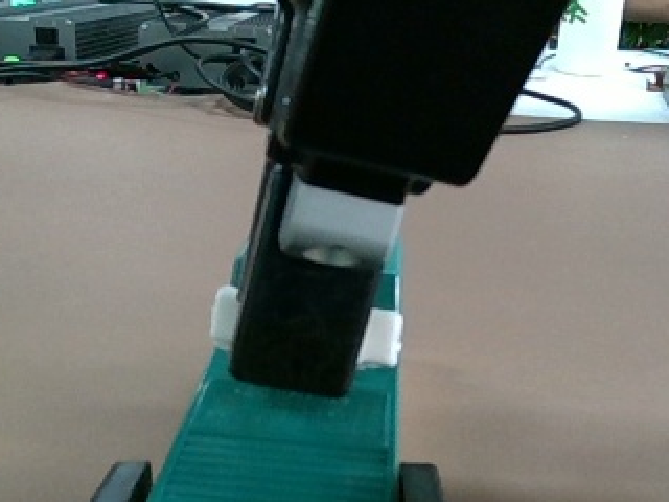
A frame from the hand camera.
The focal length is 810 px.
Prompt: Depth order question: does point <168, 272> come after point <536, 237> going away from the camera?
Response: No

Prompt: From point <168, 272>, how far is point <147, 7>? [m]
Response: 0.571 meters

Prompt: please estimate depth for point <649, 118>
[m]
Response: 0.705 meters

